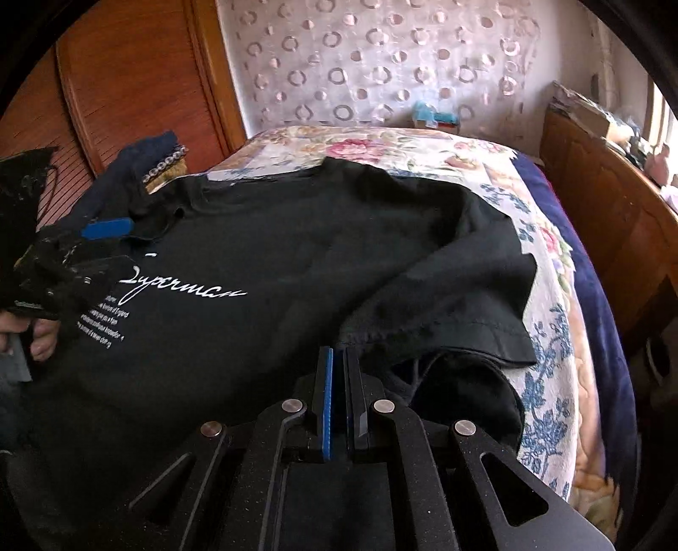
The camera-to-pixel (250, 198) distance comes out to 9.2 in.
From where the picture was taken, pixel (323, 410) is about 2.8 in away.
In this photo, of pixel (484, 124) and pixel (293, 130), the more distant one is pixel (484, 124).
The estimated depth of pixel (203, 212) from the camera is 9.3 in.
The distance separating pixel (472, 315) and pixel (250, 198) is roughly 8.5 in.
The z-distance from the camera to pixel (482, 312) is 5.1 in.
